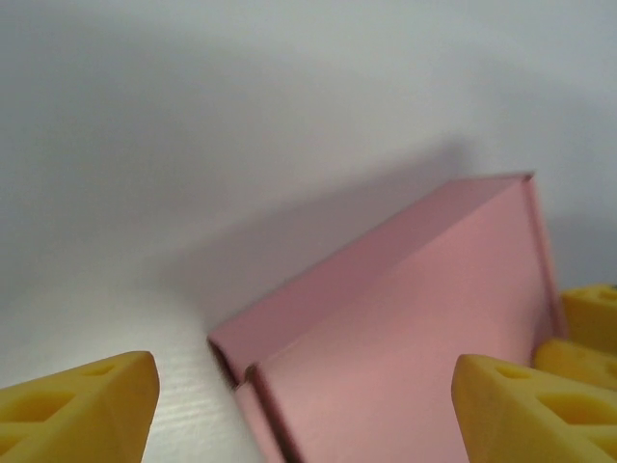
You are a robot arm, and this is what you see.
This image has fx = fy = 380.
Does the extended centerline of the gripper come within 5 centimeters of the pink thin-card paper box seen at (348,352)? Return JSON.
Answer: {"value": true}
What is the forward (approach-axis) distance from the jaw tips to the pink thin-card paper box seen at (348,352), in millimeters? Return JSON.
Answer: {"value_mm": 28}
